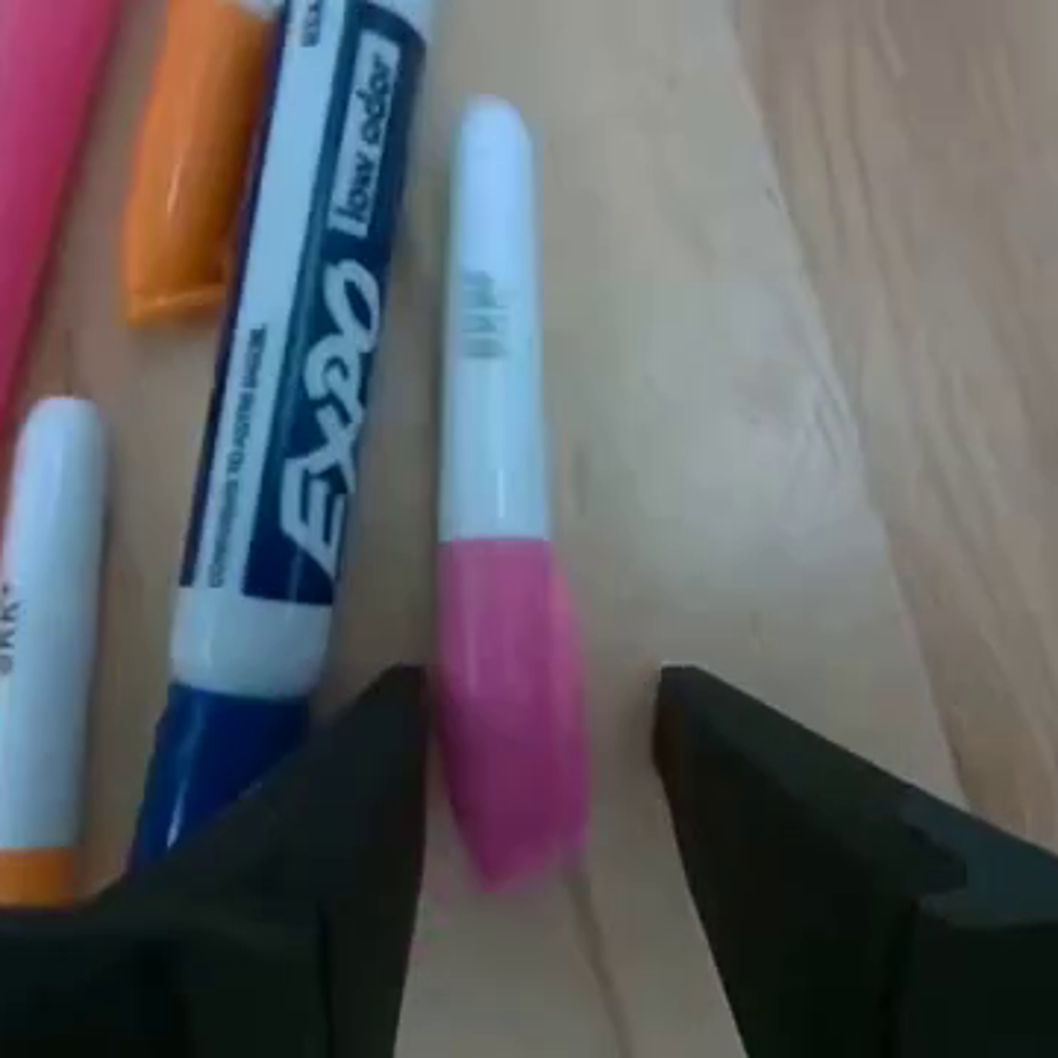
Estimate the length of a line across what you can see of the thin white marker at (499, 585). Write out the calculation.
Physical size ≈ 8.6 cm
Edge pixels: (461, 118), (524, 877)
Size in the image = √((524 - 461)² + (877 - 118)²) = 762 px
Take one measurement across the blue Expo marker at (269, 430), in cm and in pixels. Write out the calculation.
Physical size ≈ 1.6 cm
Edge pixels: (206, 420), (360, 446)
Size in the image = √((360 - 206)² + (446 - 420)²) = 156 px
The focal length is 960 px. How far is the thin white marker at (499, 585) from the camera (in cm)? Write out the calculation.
Depth = focal length × physical size / size in the image = 960 × 8.6 / 762 = 10.8 cm
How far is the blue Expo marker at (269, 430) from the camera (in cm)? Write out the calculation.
Depth = focal length × physical size / size in the image = 960 × 1.6 / 156 = 9.8 cm
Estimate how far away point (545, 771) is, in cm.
9.9
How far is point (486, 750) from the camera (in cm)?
9.9
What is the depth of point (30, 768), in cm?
10.5
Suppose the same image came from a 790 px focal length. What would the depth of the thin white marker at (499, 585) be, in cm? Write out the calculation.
Depth = focal length × physical size / size in the image = 790 × 8.6 / 762 = 8.9 cm
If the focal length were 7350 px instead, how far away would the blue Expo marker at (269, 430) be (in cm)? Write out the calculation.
Depth = focal length × physical size / size in the image = 7350 × 1.6 / 156 = 75.4 cm
